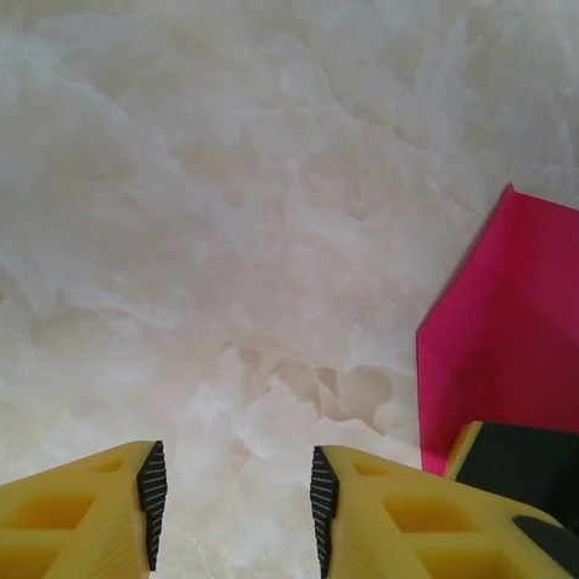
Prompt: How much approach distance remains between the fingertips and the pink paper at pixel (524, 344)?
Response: 129 millimetres

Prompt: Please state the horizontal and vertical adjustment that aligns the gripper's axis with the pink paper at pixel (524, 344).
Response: right by 140 millimetres / down by 52 millimetres

